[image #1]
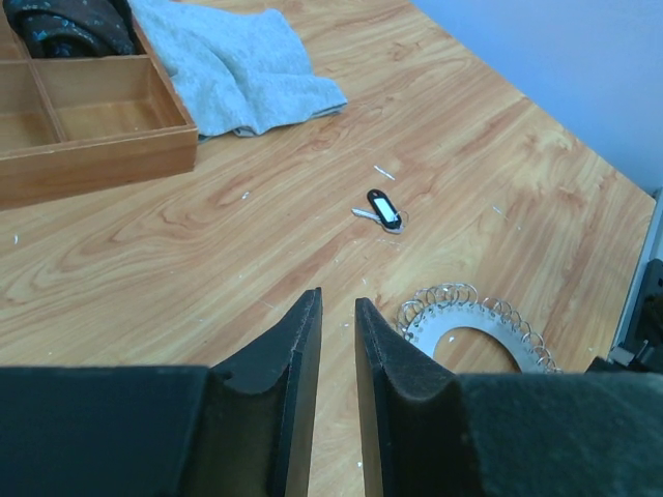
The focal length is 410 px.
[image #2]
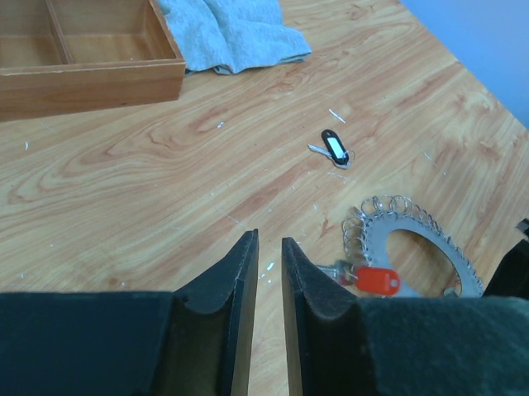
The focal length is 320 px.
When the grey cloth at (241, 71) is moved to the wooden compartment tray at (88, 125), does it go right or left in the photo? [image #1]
left
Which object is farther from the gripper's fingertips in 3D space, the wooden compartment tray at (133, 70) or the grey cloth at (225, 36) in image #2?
the grey cloth
